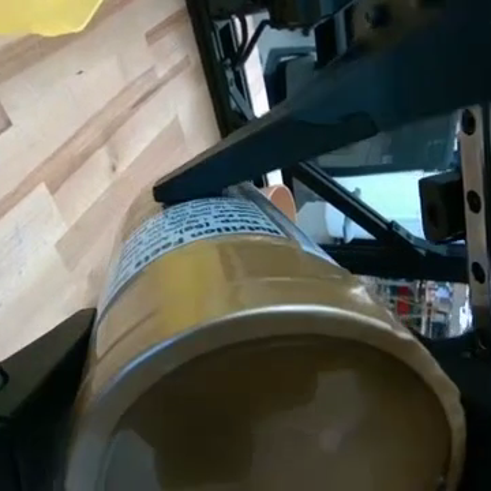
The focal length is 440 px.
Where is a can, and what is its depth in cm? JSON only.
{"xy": [263, 386], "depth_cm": 6.5}
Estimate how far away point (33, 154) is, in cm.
30.8
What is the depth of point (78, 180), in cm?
34.9
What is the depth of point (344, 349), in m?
0.063
